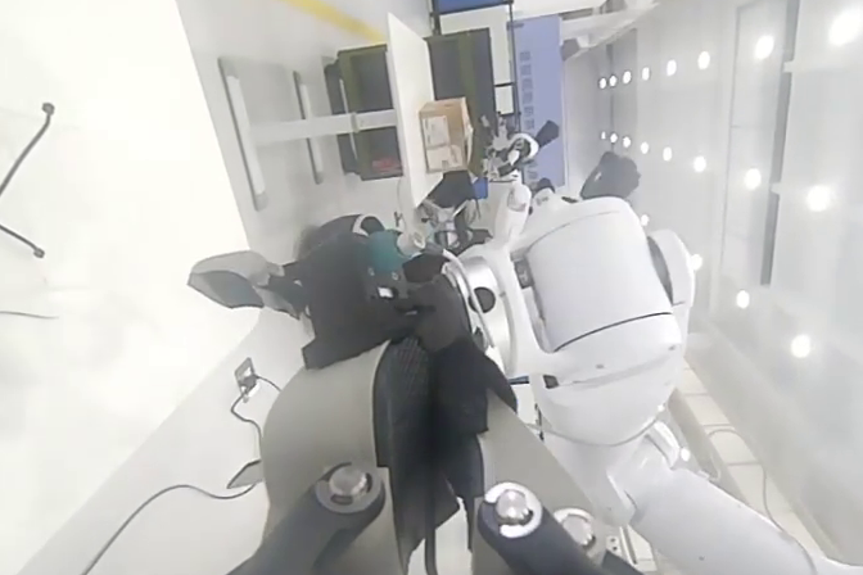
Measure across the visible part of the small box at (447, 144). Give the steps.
Actual span ≈ 24.1 cm
Opposite edges: (442, 101), (450, 169)
Apparent span = √((450 − 442)² + (169 − 101)²) = 68 px
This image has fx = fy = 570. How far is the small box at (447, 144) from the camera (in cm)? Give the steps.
Distance = focal length × actual span ÷ apparent span = 570 × 24.1 ÷ 68 = 202.0 cm
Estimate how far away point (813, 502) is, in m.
5.215
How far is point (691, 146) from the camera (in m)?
6.402
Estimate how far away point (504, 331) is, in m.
0.323
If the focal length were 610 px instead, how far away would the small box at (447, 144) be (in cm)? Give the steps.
Distance = focal length × actual span ÷ apparent span = 610 × 24.1 ÷ 68 = 216.2 cm
